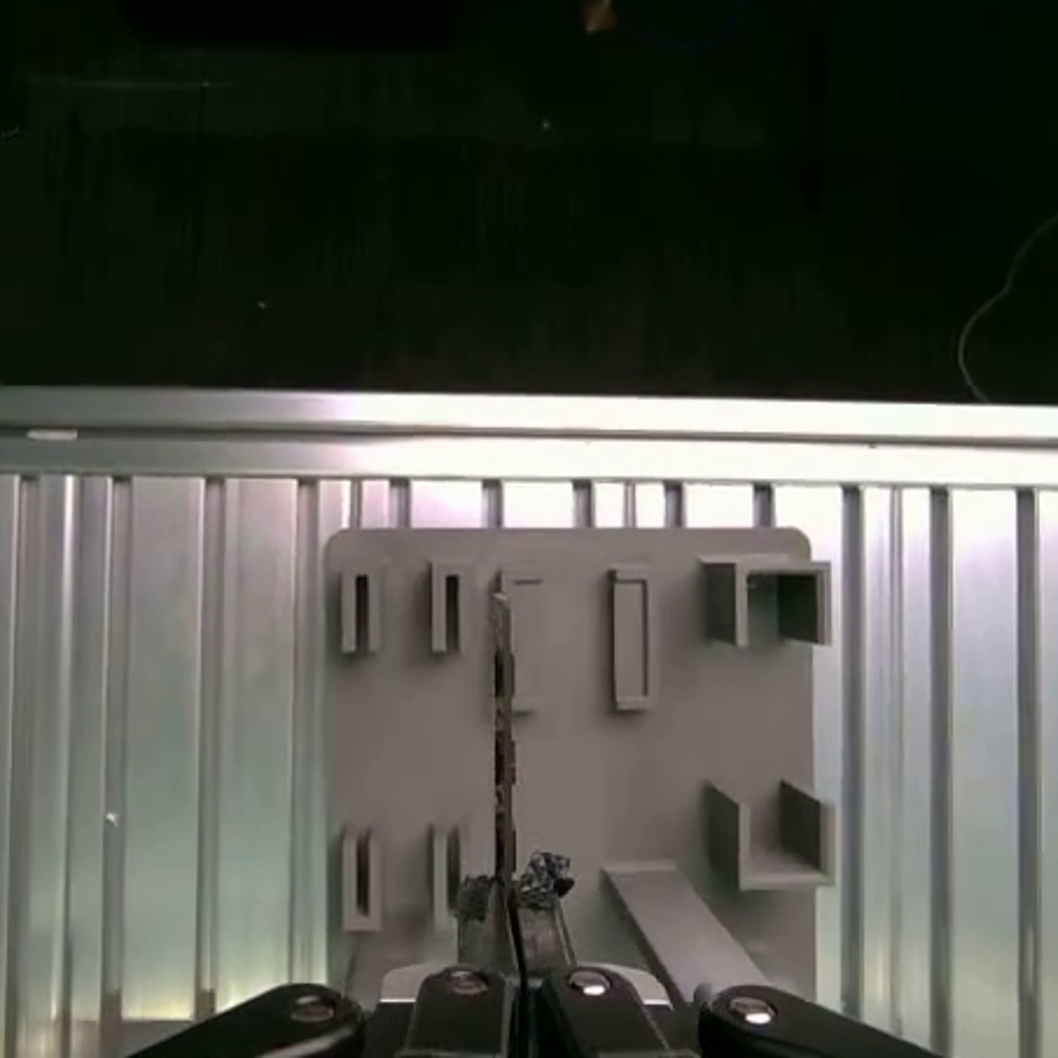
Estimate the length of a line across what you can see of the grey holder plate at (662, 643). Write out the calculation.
Real size ≈ 20.3 cm
Edges: (333, 767), (811, 764)
Size in pixels = sqrt((811 - 333)^2 + (767 - 764)^2) = 478 px
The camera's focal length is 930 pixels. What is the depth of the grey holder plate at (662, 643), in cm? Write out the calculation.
Depth = focal length * real size / size in pixels = 930 * 20.3 / 478 = 39.5 cm
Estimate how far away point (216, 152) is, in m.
1.173
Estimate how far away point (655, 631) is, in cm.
38.2
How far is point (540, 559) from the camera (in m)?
0.392
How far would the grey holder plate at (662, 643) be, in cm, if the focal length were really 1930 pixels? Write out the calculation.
Depth = focal length * real size / size in pixels = 1930 * 20.3 / 478 = 82.0 cm
